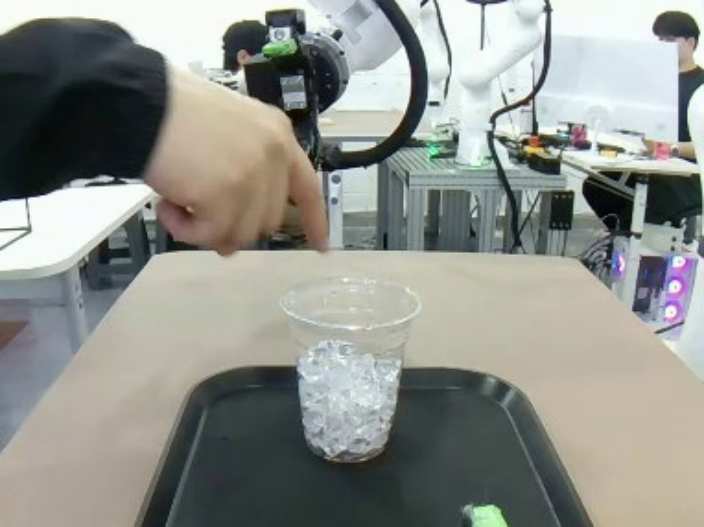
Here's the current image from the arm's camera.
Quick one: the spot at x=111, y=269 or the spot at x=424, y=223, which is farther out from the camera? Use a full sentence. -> Comparing the spot at x=424, y=223 with the spot at x=111, y=269, the object at greater depth is the spot at x=111, y=269.
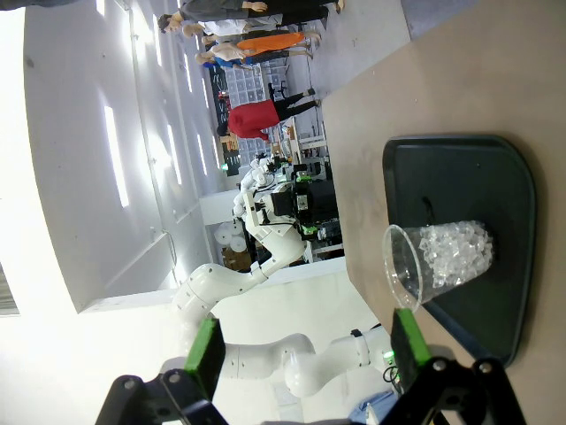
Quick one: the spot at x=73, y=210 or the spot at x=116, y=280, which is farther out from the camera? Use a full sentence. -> Comparing the spot at x=116, y=280 with the spot at x=73, y=210, the object at greater depth is the spot at x=116, y=280.
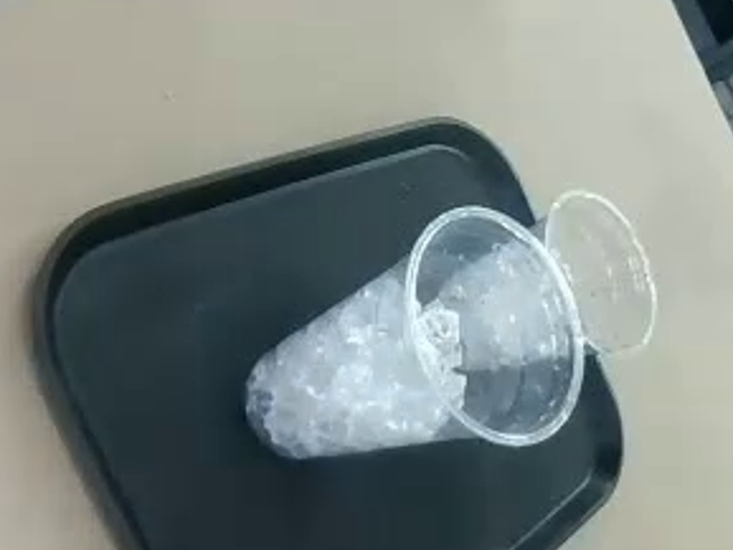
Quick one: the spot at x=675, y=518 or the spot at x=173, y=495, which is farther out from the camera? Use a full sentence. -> Comparing the spot at x=173, y=495 with the spot at x=675, y=518, the object at greater depth is the spot at x=675, y=518.
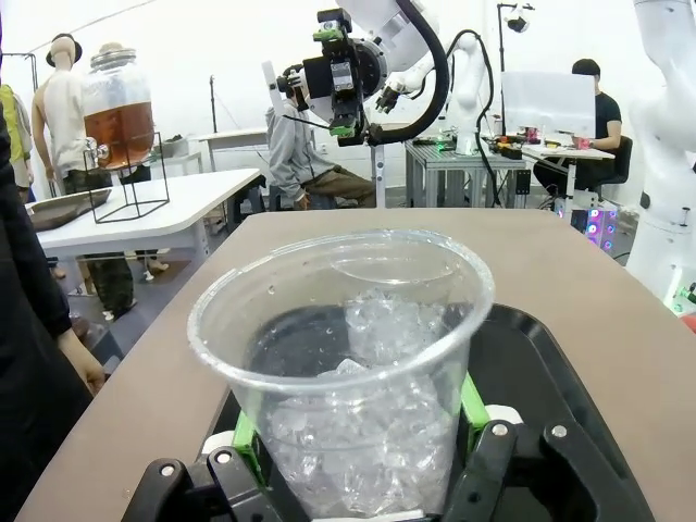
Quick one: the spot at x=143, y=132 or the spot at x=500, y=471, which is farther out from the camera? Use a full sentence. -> Comparing the spot at x=500, y=471 with the spot at x=143, y=132, the object at greater depth is the spot at x=143, y=132.
